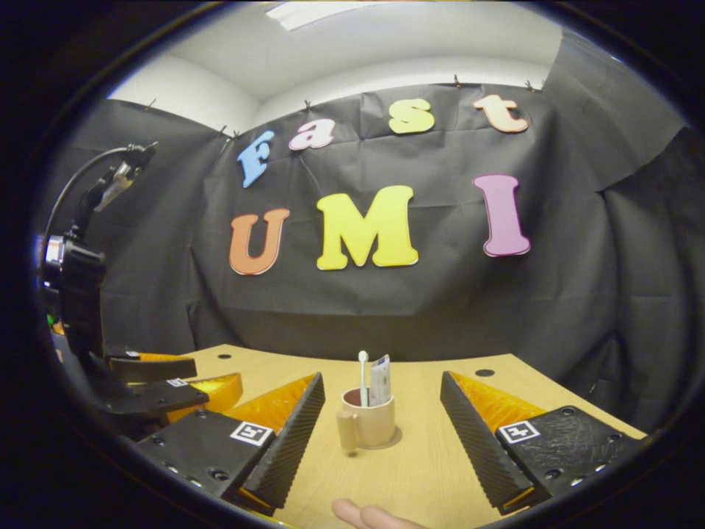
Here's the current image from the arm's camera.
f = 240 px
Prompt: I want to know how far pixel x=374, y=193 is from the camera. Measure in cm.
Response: That's 84cm.

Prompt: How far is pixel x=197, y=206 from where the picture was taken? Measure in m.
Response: Around 1.12m.

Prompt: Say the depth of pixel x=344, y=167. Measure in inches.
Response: It's about 36in away.

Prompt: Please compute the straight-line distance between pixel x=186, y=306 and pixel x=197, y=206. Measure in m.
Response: Looks like 0.64m.

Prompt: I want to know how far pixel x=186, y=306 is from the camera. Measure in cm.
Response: It's 102cm away.

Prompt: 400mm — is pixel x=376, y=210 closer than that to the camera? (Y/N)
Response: N

